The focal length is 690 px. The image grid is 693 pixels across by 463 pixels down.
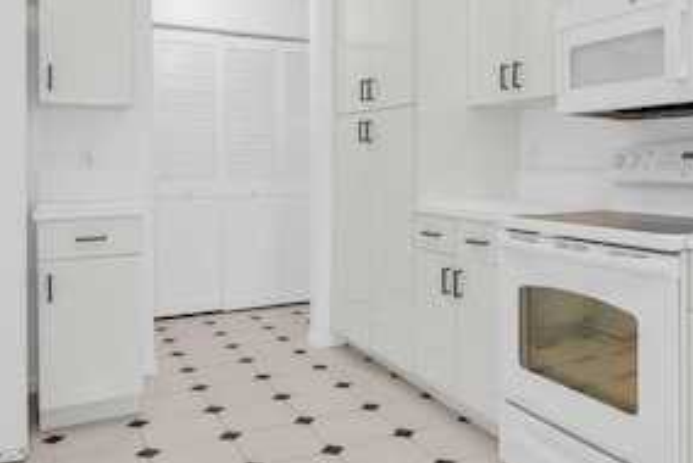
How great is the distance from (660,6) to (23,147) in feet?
7.62

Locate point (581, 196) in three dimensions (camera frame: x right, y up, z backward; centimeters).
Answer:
(106, 16, -298)

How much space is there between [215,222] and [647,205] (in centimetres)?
334

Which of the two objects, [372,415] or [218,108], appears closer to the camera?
[372,415]

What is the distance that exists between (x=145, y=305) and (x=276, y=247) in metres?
1.69

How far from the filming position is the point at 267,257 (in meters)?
5.40

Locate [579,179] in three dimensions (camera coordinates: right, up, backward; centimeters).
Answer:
(105, 24, -298)

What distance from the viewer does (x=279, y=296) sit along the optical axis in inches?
215

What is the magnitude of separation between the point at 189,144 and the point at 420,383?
104 inches

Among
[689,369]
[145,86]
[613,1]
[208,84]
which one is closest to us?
[689,369]

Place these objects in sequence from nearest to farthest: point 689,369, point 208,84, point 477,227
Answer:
point 689,369
point 477,227
point 208,84

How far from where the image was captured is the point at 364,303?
3783 millimetres

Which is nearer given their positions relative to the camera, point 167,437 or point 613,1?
point 613,1

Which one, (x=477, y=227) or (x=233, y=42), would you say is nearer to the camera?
(x=477, y=227)

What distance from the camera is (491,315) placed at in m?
2.72

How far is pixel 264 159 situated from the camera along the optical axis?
533 centimetres

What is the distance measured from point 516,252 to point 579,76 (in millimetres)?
709

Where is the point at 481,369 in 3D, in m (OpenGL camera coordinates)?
(0.56, -0.55, -2.80)

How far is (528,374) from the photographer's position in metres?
2.44

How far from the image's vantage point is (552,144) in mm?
3156

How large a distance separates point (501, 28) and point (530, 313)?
1.30 meters

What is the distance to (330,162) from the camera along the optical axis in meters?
4.16

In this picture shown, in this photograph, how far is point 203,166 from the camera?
16.8 ft
